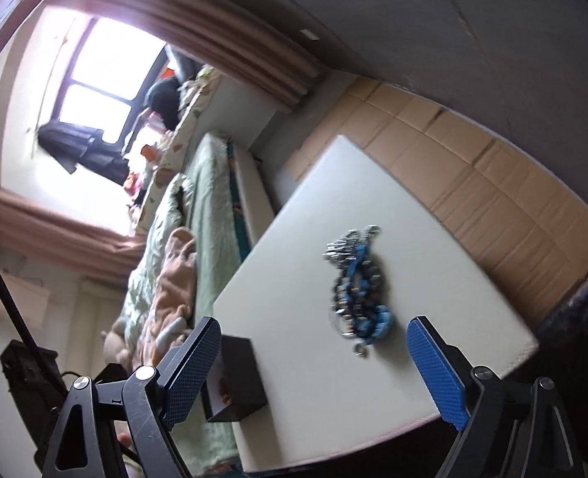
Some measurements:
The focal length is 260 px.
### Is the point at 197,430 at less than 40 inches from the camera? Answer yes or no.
Yes

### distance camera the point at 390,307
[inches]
Depth: 8.5 inches.

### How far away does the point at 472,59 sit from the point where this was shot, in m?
It's 0.347 metres away.

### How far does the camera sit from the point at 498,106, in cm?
Maybe 41.2 centimetres.

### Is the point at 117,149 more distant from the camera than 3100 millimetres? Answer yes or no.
No

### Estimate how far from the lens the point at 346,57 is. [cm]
I'd estimate 102.3 centimetres.

